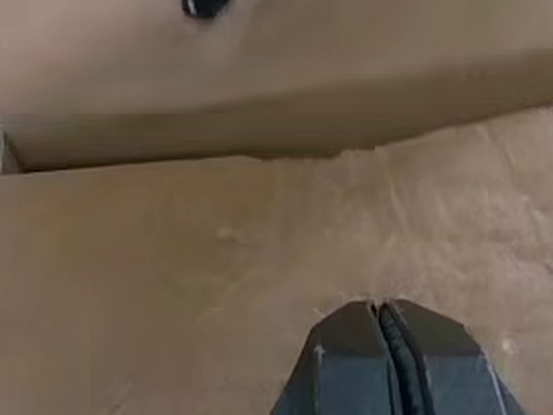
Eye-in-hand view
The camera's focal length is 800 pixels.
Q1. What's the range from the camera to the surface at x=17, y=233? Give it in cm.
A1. 12.5 cm

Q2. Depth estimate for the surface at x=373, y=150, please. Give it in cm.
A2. 12.3 cm

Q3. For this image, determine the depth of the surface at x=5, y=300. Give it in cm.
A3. 11.9 cm

